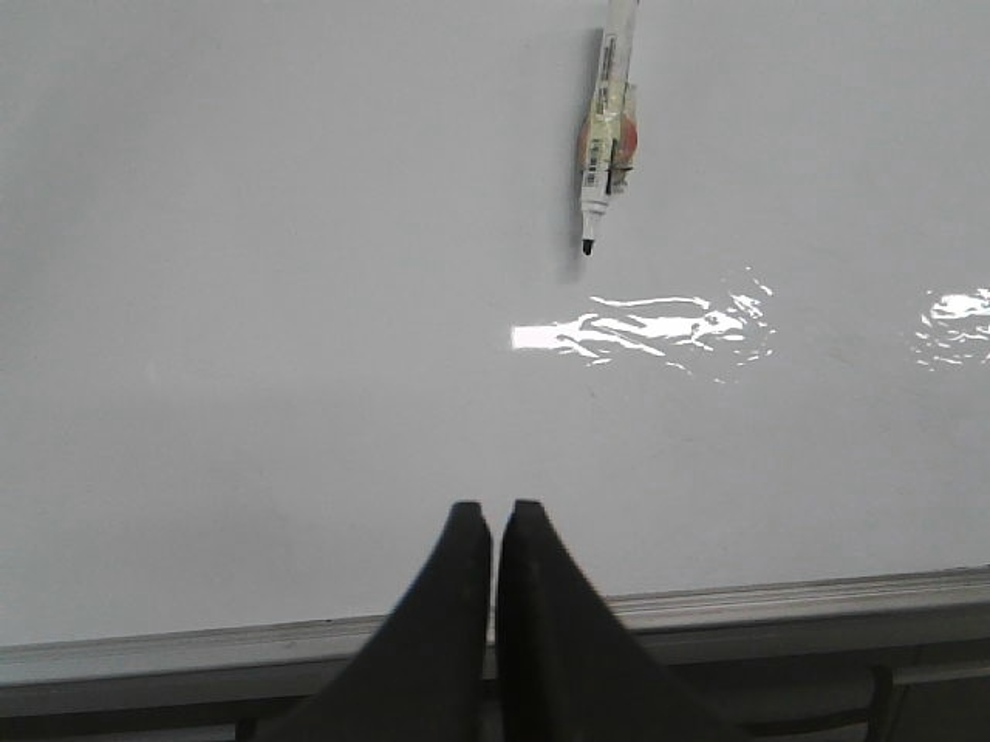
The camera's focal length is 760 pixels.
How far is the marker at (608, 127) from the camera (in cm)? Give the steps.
Actual size ≈ 2.7 cm
Endpoints: (582, 127), (636, 128)
Size in pixels = √((636 − 582)² + (128 − 127)²) = 54 px
Depth = focal length × actual size ÷ size in pixels = 760 × 2.7 ÷ 54 = 38.0 cm
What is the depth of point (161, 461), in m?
0.386
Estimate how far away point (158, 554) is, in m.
0.384
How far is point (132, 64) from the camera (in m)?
0.393
